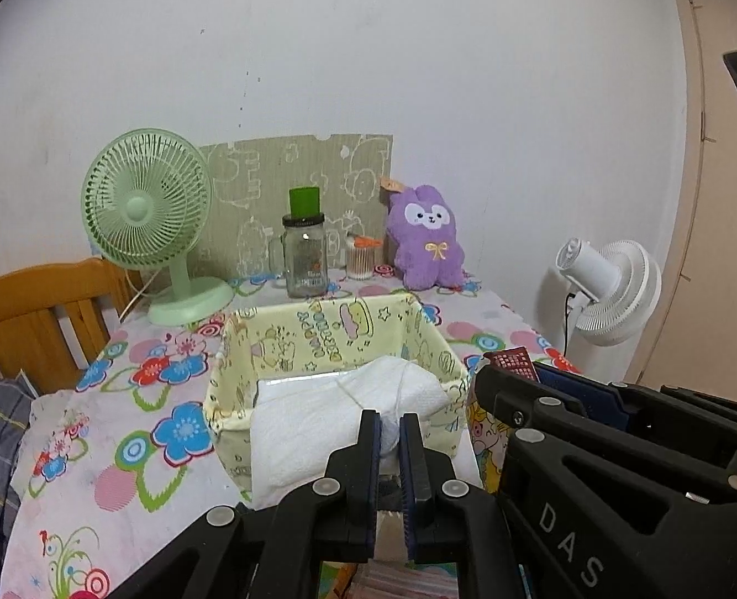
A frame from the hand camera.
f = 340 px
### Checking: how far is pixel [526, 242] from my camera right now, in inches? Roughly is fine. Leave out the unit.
31

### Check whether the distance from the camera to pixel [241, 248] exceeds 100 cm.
No.

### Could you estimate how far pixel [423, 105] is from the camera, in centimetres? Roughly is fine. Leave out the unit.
61

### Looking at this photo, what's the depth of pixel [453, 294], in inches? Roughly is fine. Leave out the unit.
24

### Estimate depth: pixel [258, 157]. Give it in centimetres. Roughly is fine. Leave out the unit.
60

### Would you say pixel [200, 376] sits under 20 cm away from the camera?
No.

